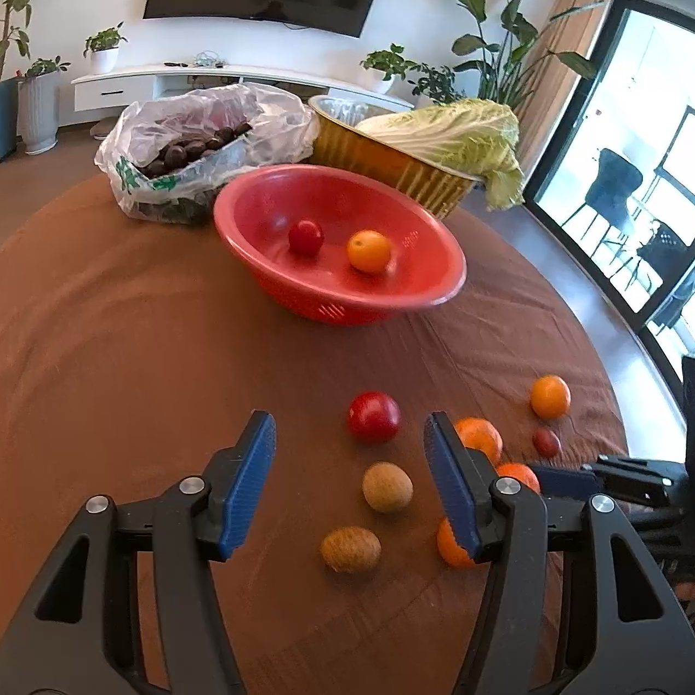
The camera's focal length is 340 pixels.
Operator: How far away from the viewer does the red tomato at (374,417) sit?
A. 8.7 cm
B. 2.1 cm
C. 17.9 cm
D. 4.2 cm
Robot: C
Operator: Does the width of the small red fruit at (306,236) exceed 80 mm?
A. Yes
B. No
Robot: B
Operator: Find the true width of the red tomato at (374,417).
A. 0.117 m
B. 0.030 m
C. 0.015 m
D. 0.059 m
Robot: B
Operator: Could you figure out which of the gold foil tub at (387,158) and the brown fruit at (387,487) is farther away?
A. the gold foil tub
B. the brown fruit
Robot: A
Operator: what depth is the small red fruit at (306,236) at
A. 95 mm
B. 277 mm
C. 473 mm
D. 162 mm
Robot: B
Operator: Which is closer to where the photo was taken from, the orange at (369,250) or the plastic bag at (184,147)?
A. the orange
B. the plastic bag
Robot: A
